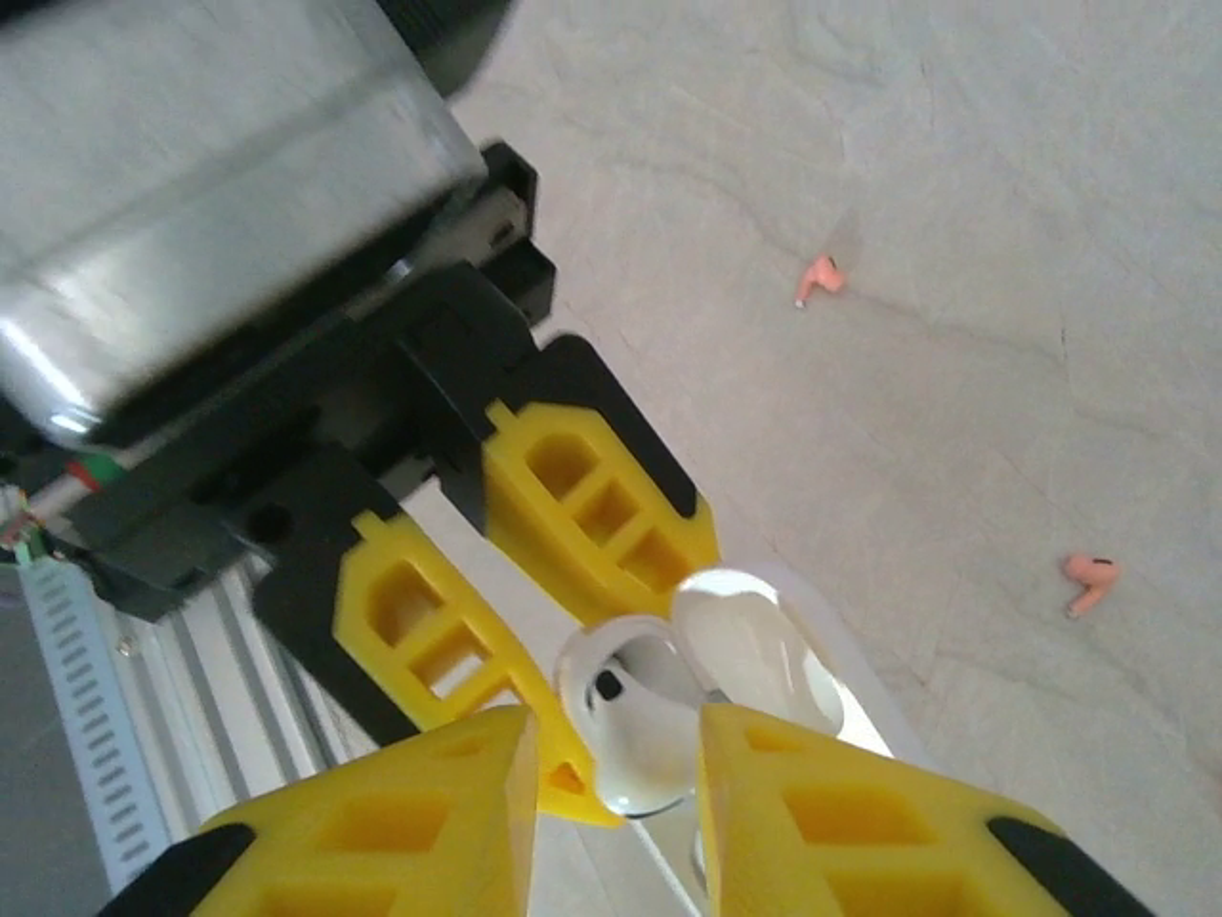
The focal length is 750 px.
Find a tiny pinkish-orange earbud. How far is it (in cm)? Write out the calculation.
Pixel: (821, 276)
Endpoints: (796, 306), (835, 266)
Apparent span = sqrt((835 - 796)^2 + (306 - 266)^2) = 56 px
True span: about 3.0 cm
Distance from the camera = focal length * true span / apparent span = 750 * 3.0 / 56 = 40.2 cm
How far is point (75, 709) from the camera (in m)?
0.435
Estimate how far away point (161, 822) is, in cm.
40.9
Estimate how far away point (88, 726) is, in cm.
43.1
